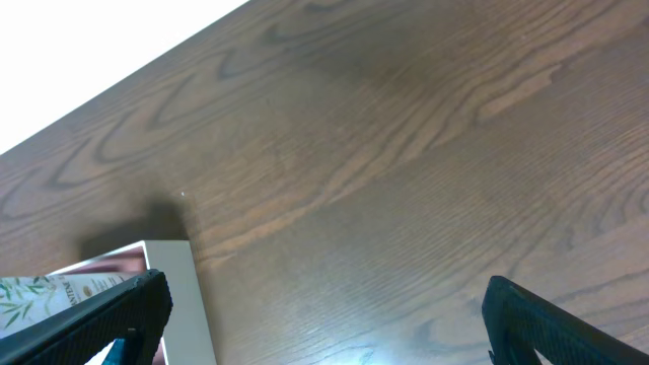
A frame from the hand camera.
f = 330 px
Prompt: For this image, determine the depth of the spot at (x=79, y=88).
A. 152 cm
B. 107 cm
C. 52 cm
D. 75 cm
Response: C

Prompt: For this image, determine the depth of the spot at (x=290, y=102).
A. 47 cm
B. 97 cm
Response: A

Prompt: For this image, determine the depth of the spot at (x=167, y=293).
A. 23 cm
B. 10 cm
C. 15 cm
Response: B

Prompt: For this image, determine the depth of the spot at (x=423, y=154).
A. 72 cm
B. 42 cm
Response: B

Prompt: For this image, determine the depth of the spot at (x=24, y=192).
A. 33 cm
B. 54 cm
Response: B

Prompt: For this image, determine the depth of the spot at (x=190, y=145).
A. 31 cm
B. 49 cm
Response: B

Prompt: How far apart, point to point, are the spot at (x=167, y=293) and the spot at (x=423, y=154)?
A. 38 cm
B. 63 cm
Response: A

